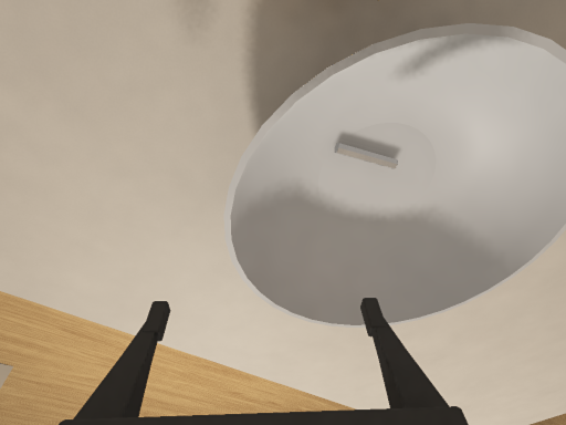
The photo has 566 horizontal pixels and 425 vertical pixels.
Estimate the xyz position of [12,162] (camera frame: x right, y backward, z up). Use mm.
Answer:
(-146, -170, 27)

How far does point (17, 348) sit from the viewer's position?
1549mm

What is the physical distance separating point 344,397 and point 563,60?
0.418 meters

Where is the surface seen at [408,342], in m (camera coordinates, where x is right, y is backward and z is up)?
(0.131, -0.327, -0.135)

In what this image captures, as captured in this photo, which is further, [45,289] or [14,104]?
[45,289]

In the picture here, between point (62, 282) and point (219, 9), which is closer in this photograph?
point (219, 9)

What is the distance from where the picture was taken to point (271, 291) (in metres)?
0.185

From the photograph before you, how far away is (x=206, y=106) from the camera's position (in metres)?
0.159

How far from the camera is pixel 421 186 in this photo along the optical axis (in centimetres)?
19.5

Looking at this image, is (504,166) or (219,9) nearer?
(219,9)

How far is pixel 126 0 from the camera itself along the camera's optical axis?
129 millimetres

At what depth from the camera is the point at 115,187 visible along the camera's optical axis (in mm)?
185

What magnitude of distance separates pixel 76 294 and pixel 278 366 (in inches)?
8.24

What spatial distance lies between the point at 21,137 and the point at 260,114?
124 millimetres

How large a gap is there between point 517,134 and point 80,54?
0.693 feet

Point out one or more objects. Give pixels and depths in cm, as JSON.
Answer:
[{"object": "bowl", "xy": [423, 210], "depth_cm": 20.7}]

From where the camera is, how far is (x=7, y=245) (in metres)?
0.206

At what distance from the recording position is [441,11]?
0.140 meters
